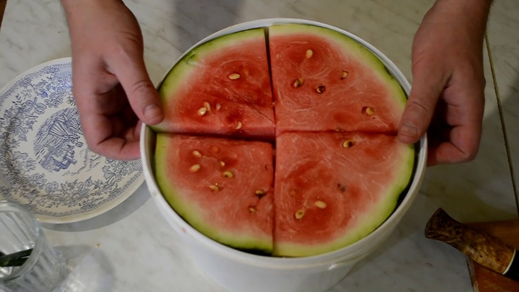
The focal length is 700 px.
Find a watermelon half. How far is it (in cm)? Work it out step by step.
Position in the image: (303, 148)
Edges: (151, 127), (414, 154)
Size in pixels = √((414 − 151)² + (154 − 127)²) = 264 px
Real size ≈ 22.8 cm
Distance from the camera = focal length × real size / size in pixels = 700 × 22.8 / 264 = 60.5 cm
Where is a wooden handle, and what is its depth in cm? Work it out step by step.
Position in the image: (470, 242)
Edges: (429, 220), (510, 262)
Size in pixels = √((510 − 429)² + (262 − 220)²) = 91 px
Real size ≈ 8.8 cm
Distance from the camera = focal length × real size / size in pixels = 700 × 8.8 / 91 = 67.7 cm
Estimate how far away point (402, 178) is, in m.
0.585
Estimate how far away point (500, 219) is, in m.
0.734
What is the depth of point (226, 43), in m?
0.648
